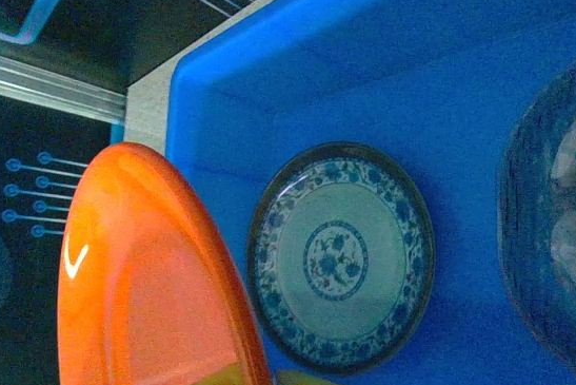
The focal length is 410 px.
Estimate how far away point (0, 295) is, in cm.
58.0
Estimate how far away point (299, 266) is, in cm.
30.0
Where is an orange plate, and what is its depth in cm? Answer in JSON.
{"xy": [154, 310], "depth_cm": 14.6}
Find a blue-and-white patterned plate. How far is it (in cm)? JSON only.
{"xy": [341, 247], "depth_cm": 27.5}
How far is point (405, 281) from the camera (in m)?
0.24
